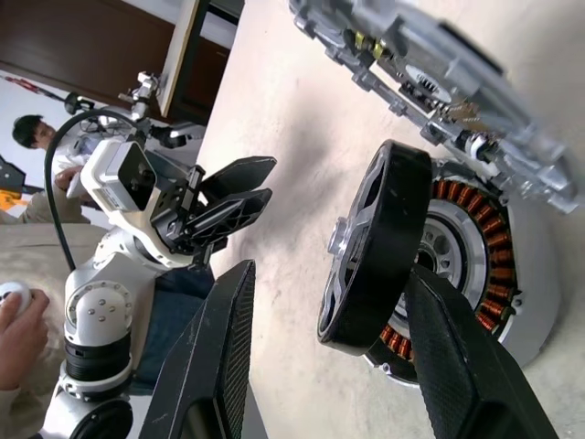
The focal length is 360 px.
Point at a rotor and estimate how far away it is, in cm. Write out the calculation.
Location: (374, 248)
Edges: (339, 349), (407, 145)
Size in pixels = sqrt((407 - 339)^2 + (349 - 145)^2) = 215 px
Real size ≈ 5.8 cm
Distance = focal length * real size / size in pixels = 360 * 5.8 / 215 = 9.7 cm
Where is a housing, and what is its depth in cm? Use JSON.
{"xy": [537, 276], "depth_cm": 12.5}
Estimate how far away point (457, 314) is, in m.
0.074
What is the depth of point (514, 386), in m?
0.062
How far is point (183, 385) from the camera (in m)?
0.061
